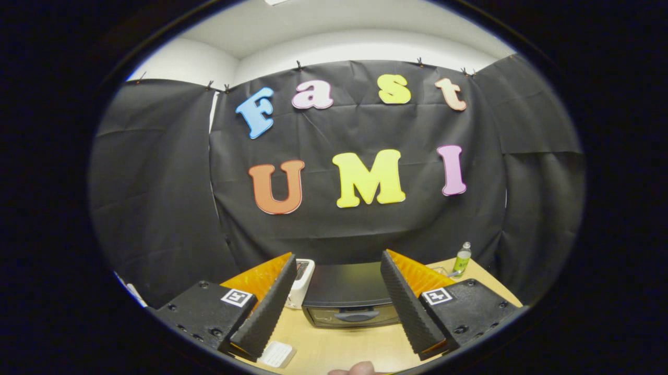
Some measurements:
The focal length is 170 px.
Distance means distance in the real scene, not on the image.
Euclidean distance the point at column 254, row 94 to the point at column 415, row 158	104 centimetres
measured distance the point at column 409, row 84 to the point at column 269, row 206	111 centimetres
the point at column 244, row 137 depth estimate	81 centimetres
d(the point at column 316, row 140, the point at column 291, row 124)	18 centimetres
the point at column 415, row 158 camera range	76 centimetres
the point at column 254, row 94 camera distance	77 centimetres
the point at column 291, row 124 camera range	79 centimetres
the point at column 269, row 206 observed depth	80 centimetres
